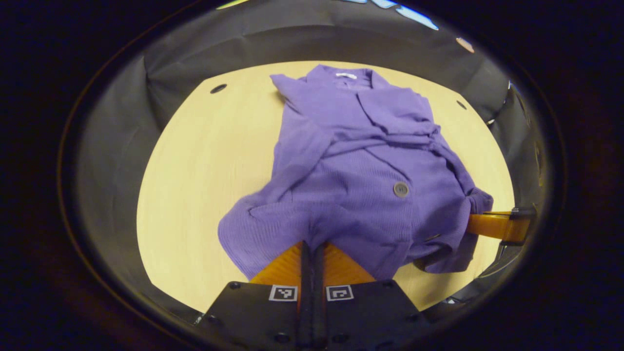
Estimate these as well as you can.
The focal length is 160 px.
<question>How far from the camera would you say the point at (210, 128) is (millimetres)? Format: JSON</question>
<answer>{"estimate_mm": 264}</answer>
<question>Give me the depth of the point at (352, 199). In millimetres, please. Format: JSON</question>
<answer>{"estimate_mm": 183}</answer>
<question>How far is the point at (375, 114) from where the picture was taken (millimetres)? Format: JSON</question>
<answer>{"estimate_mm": 234}</answer>
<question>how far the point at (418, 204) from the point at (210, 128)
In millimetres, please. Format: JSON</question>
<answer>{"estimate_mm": 410}</answer>
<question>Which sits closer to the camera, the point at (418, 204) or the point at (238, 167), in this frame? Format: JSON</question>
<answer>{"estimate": "point at (418, 204)"}</answer>
